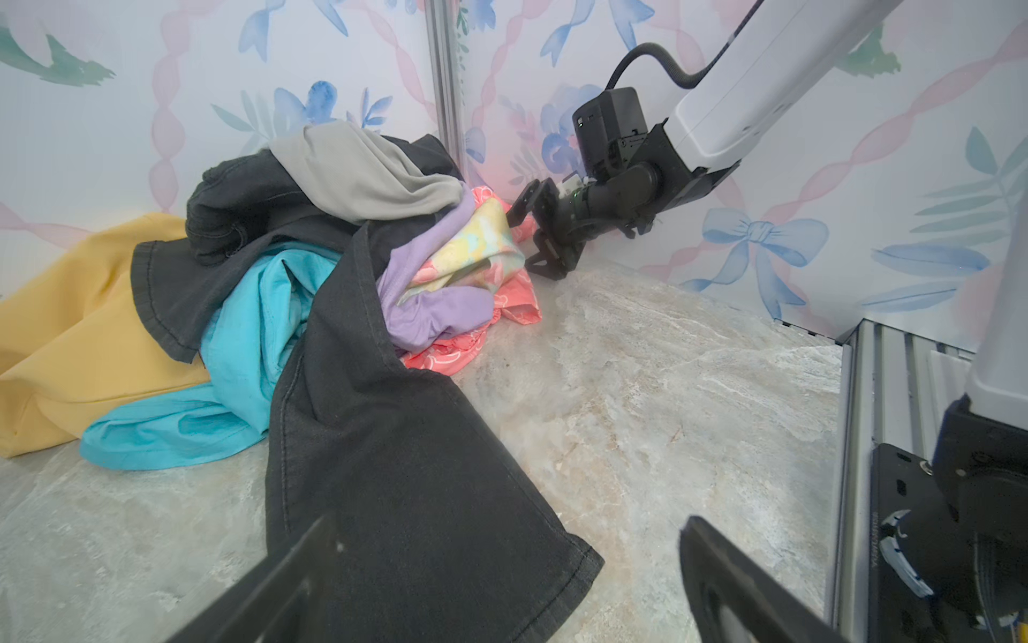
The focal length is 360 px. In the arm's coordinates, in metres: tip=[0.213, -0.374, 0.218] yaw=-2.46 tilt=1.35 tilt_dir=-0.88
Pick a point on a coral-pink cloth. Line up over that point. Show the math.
Coral-pink cloth: pixel (447, 356)
Where the gripper would land: below the picture
Error right in the picture: about -0.065 m
Error up in the picture: about 0.251 m
Picture right, in the arm's axes = (cos(yaw), sin(yaw)) = (cos(-2.46), sin(-2.46)) = (-0.777, -0.630)
Picture up, in the arm's axes = (-sin(yaw), cos(yaw)) = (0.630, -0.777)
Move = error right * picture right + error up * picture up = -0.065 * (-0.777, -0.630) + 0.251 * (0.630, -0.777) = (0.209, -0.154) m
New position = tip + move = (0.213, -0.374) + (0.209, -0.154) = (0.422, -0.528) m
Length of the move = sqrt(0.209^2 + (-0.154)^2) = 0.260 m
Lined up before moving (within 0.02 m)? 0.260 >= 0.02, so no
